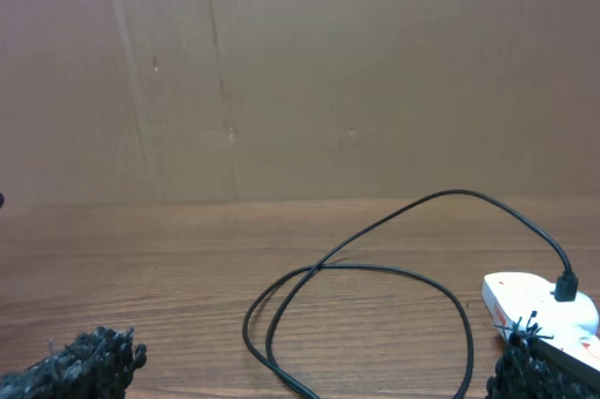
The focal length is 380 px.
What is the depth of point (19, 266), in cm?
49.7
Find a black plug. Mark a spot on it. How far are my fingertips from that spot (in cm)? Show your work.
Where the fingertips would meet: at (318, 349), depth ≈ 9.5 cm
Black plug: at (566, 286), depth ≈ 28.7 cm
Ahead = object depth - fingertip depth = 28.7 - 9.5 = 19.2 cm
Right of the fingertips ≈ 18.7 cm
Down from the fingertips ≈ 2.4 cm
Straight-line distance = √(ahead² + right² + down²) = √(19.2² + 18.7² + 2.4²) = 26.9 cm
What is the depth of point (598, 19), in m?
0.51
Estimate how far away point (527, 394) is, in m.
0.08
